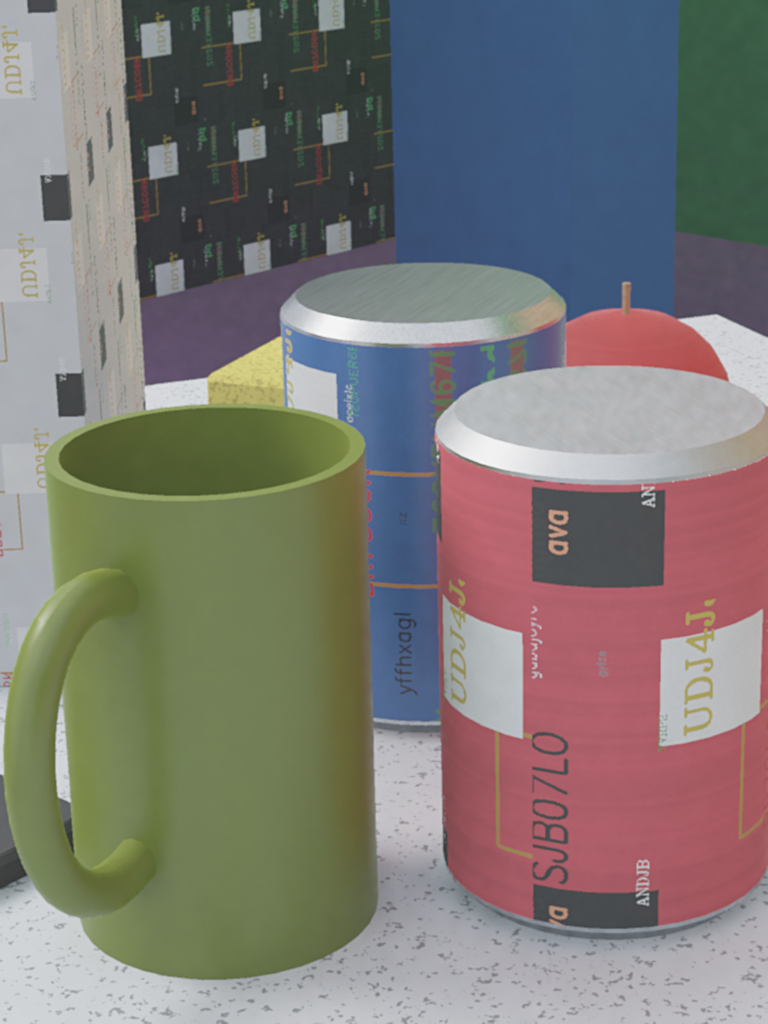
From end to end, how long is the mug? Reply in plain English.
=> Judging from the image, the mug is about 0.124 metres long.
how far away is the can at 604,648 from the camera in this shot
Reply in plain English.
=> Relative to the camera, the can at 604,648 sits at a depth of 0.459 metres.
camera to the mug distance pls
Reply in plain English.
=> In camera coordinates, the mug has a depth of 0.452 metres.
